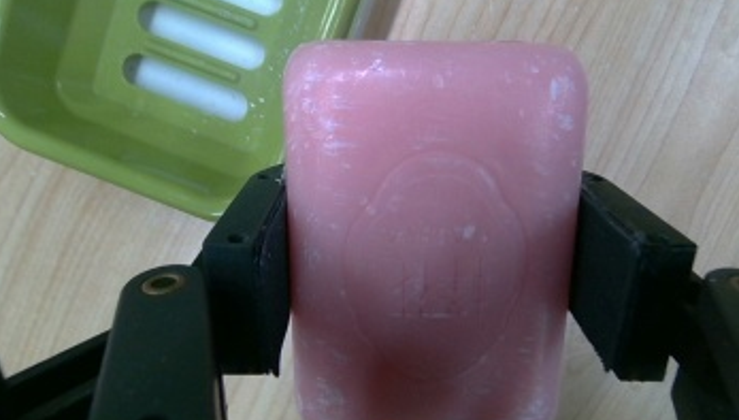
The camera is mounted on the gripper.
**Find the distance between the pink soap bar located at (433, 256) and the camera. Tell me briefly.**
7.0 centimetres.

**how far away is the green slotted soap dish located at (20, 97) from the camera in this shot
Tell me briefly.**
Roughly 13.0 centimetres from the viewpoint.

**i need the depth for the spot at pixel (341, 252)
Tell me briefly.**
It's about 7.0 centimetres away.

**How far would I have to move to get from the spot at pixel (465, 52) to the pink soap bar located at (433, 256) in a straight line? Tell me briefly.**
Somewhere around 3.0 centimetres.

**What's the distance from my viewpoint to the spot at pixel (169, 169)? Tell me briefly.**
The spot at pixel (169, 169) sits about 13.0 centimetres away.

